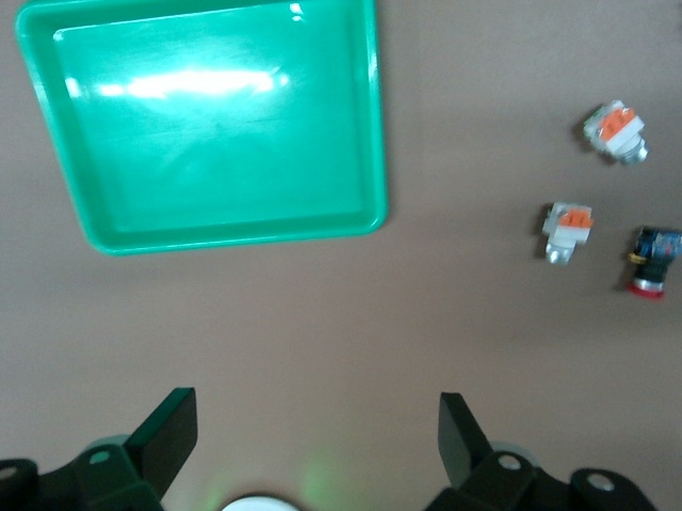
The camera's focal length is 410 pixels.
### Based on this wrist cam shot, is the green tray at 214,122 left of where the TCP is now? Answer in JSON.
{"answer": true}

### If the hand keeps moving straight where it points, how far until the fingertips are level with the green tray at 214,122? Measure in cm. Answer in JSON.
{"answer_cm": 28.6}

